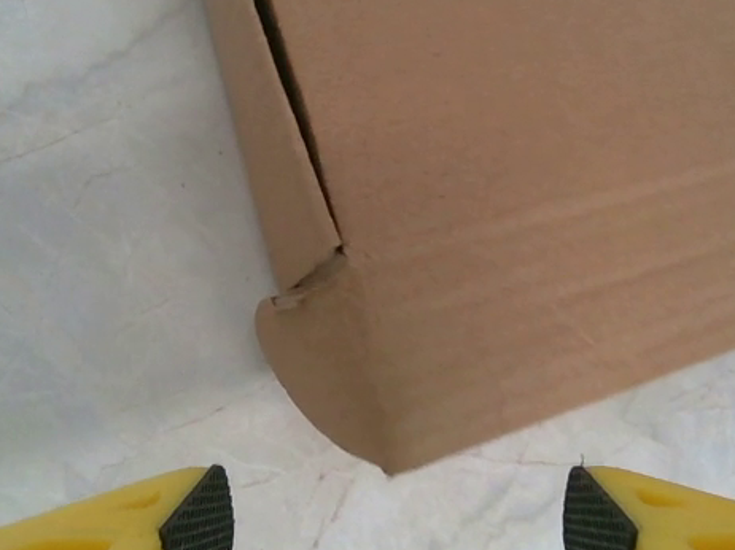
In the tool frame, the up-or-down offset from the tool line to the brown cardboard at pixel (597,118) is 1.3 in up.
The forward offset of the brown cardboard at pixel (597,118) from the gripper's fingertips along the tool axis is 3.9 in.
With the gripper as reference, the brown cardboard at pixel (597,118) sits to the right.
